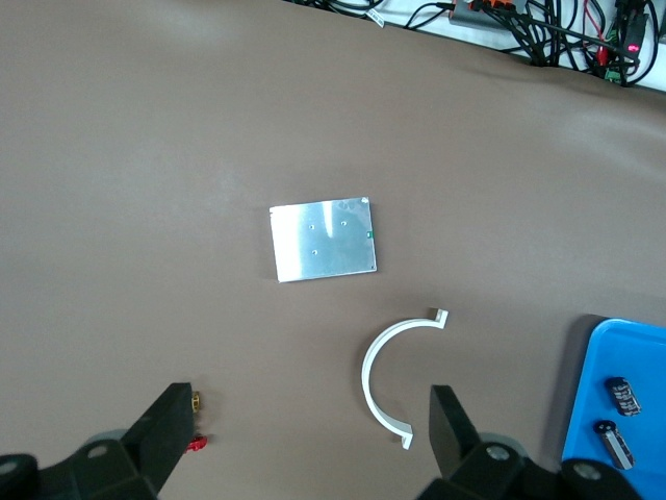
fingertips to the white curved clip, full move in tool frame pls 9.7 centimetres right, then 21.3 centimetres down, then 37.8 centimetres forward
